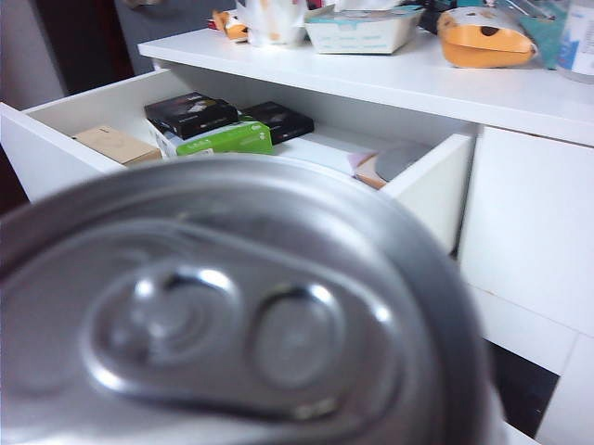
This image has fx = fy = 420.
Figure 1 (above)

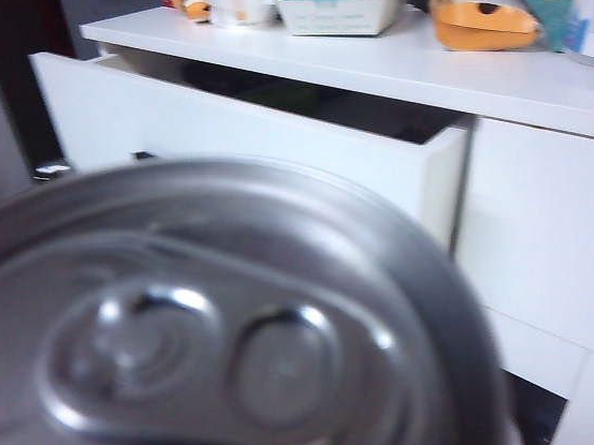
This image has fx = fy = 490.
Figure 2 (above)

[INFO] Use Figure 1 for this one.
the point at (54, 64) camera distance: 167.4 cm
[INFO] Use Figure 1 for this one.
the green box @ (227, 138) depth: 58.3 cm
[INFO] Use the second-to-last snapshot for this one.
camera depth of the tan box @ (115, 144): 60.8 cm
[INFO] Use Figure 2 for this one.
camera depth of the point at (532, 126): 37.9 cm
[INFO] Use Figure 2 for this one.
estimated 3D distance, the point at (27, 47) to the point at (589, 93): 189.9 cm
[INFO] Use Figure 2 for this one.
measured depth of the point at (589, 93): 37.5 cm
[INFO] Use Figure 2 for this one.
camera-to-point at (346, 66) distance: 47.8 cm
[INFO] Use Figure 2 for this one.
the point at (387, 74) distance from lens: 44.7 cm
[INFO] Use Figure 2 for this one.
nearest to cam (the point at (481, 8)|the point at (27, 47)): the point at (481, 8)
